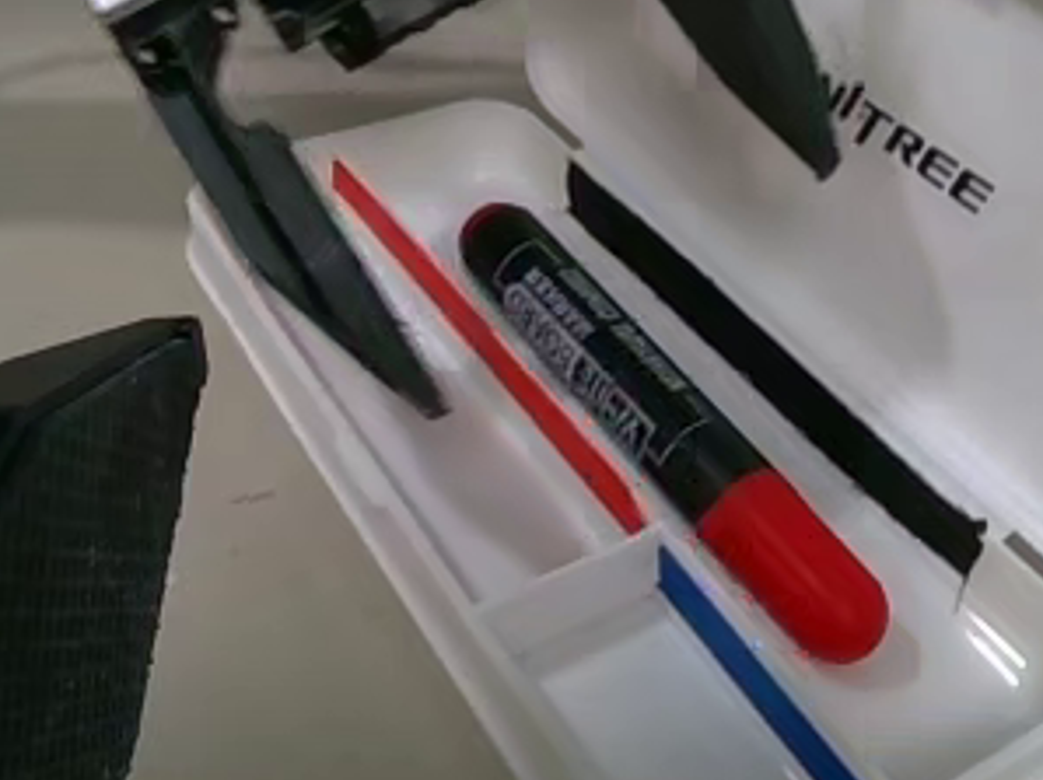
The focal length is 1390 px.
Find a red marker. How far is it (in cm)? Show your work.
Pixel: (750, 519)
Endpoints: (637, 465), (709, 399)
Size in the image = √((709 − 637)² + (465 − 399)²) = 98 px
Physical size ≈ 1.8 cm
Depth = focal length × physical size ÷ size in the image = 1390 × 1.8 ÷ 98 = 25.5 cm
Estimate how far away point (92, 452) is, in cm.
8.1
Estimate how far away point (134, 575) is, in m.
0.087
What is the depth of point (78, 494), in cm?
7.8
